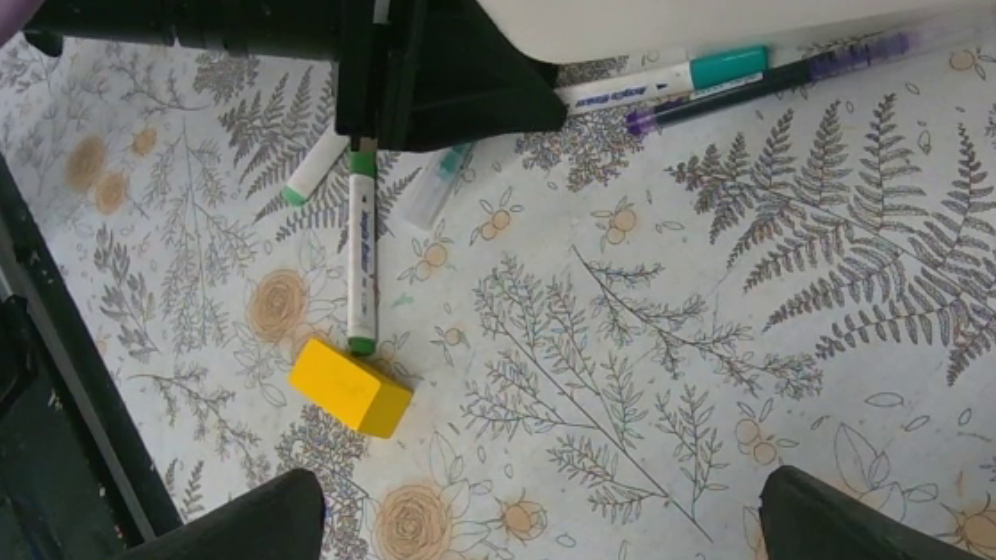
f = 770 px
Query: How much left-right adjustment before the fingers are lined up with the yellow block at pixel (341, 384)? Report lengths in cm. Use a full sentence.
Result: The lateral move that lines the hand up with the yellow block at pixel (341, 384) is 9.1 cm to the left.
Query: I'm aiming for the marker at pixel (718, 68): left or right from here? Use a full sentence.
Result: From the hand's current position, the marker at pixel (718, 68) is to the right.
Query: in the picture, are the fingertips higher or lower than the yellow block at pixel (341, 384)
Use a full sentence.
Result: The fingertips are lower in the picture.
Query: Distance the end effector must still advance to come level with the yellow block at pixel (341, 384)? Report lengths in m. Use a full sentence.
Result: Only counting the approach direction, the yellow block at pixel (341, 384) is forward of the fingertip plane by 0.142 m.
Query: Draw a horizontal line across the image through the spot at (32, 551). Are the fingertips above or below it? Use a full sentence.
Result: The fingertips appear above the spot at (32, 551) in the image.
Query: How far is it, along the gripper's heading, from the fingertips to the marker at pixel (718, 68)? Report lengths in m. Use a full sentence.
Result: In the gripper's forward direction, the gap from the tips to the marker at pixel (718, 68) measures 0.224 m.
